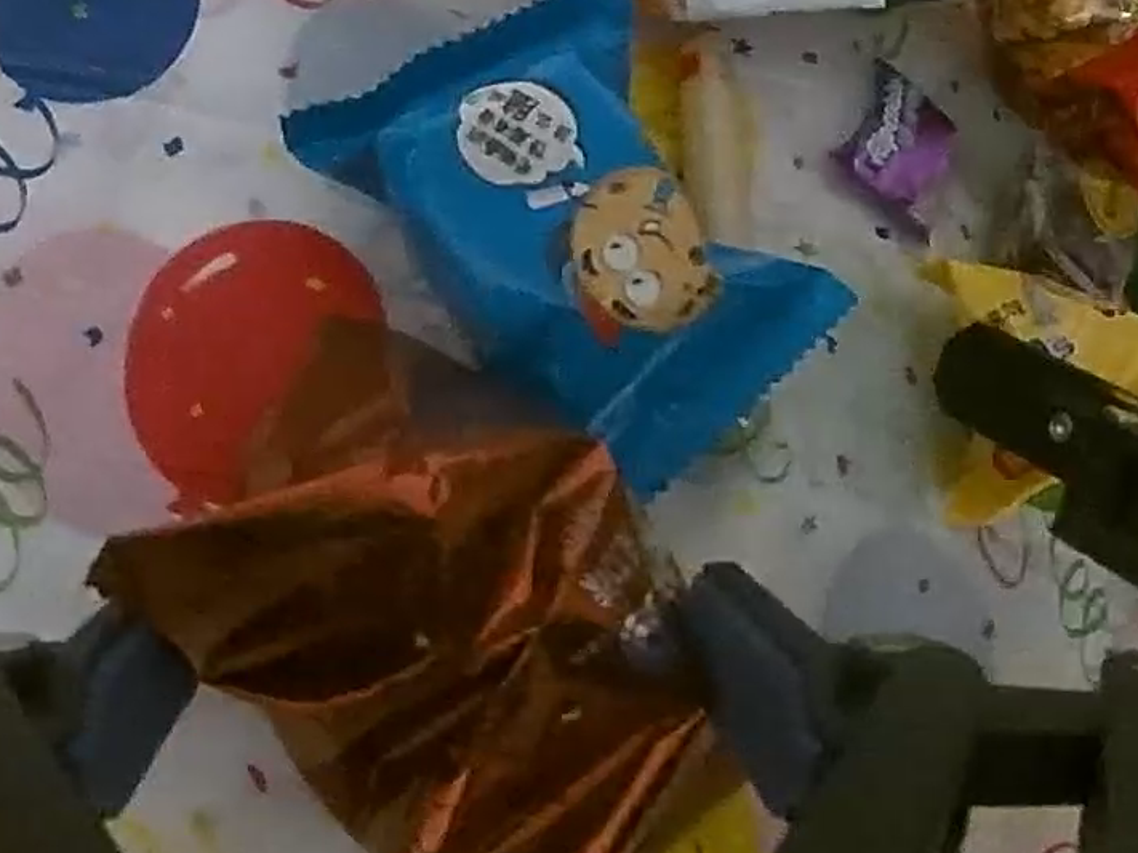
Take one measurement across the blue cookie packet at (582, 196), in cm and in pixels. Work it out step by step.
Real size ~ 7.7 cm
Opposite edges: (439, 44), (764, 391)
Size in pixels = sqrt((764 - 439)**2 + (391 - 44)**2) = 475 px
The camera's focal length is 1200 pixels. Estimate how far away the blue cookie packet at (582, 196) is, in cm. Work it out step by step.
Depth = focal length * real size / size in pixels = 1200 * 7.7 / 475 = 19.5 cm
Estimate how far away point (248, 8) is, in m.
0.22
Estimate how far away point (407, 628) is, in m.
0.12
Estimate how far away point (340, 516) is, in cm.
12.2
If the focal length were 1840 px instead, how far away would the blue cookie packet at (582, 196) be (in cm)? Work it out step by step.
Depth = focal length * real size / size in pixels = 1840 * 7.7 / 475 = 29.8 cm
